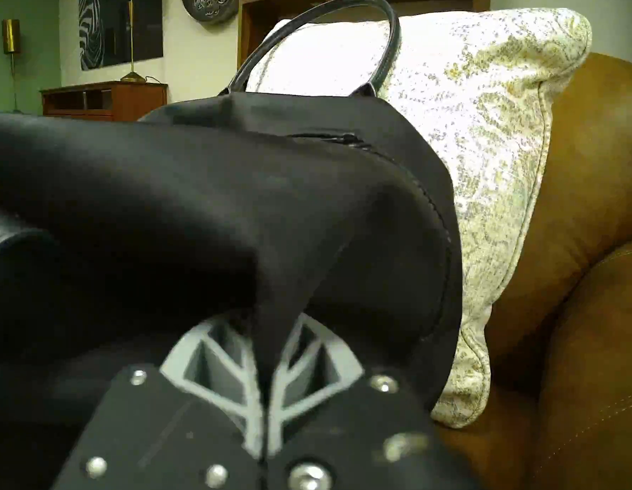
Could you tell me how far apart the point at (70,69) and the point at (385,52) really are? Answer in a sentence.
The point at (385,52) lies at a distance from the point at (70,69) of about 420.4 cm.
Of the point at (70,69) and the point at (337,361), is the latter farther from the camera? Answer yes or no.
No
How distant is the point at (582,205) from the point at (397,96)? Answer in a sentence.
Between the point at (397,96) and the point at (582,205), the distance is 30.8 cm.
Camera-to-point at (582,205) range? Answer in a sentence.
Along the camera's viewing axis, the point at (582,205) is 42.3 cm out.
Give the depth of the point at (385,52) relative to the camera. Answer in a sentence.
From where the picture was taken, the point at (385,52) is about 30.1 cm away.
